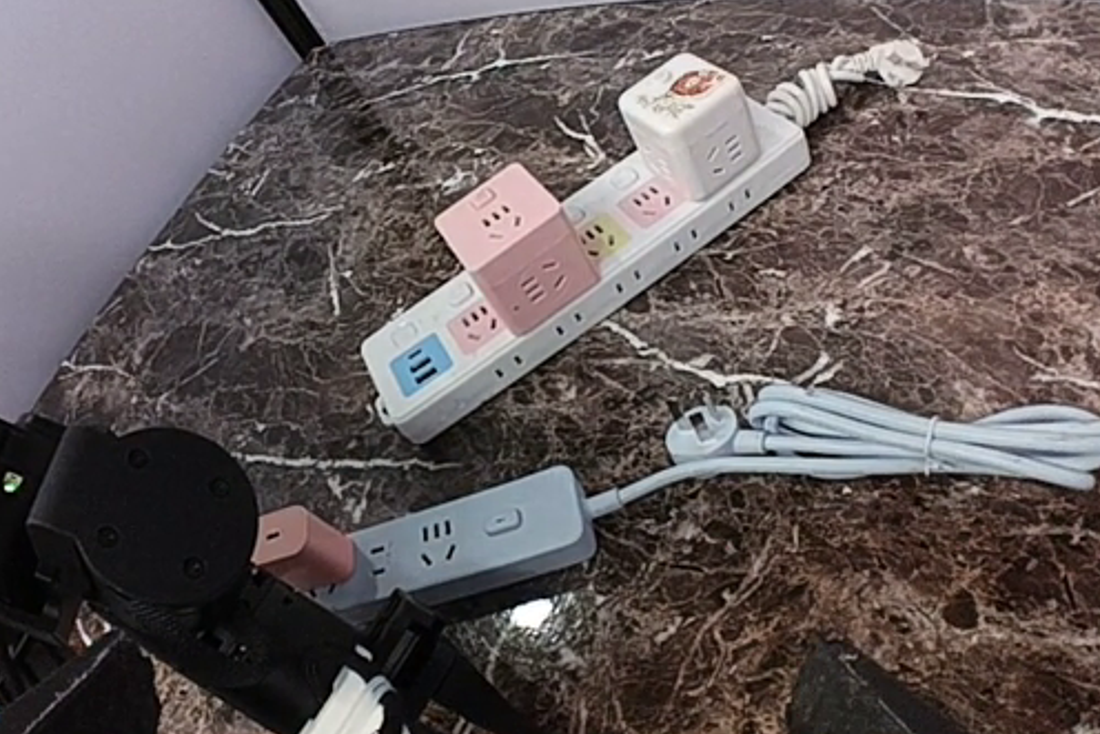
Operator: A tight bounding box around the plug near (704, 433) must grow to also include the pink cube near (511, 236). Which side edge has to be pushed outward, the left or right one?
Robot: Left
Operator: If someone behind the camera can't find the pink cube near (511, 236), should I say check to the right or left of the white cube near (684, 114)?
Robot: Left
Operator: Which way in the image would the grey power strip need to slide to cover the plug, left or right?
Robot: Right
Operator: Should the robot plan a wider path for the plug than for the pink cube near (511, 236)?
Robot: No
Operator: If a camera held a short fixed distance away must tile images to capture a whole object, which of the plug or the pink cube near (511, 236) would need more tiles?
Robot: The pink cube
